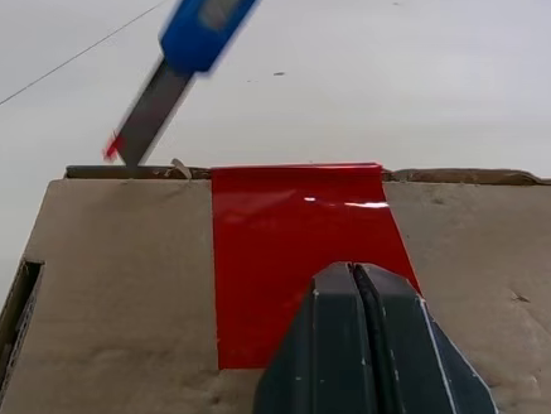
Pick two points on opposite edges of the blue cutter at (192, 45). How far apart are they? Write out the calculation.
Real span ≈ 1.3 cm
Endpoints: (167, 28), (215, 60)
Span in pixels = √((215 - 167)² + (60 - 28)²) = 58 px
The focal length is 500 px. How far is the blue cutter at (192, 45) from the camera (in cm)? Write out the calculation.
Depth = focal length · real span / span in pixels = 500 · 1.3 / 58 = 11.2 cm
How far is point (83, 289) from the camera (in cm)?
10.3
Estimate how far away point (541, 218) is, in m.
0.133
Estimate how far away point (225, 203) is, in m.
0.123
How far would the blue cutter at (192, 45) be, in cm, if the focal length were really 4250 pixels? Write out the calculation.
Depth = focal length · real span / span in pixels = 4250 · 1.3 / 58 = 95.3 cm
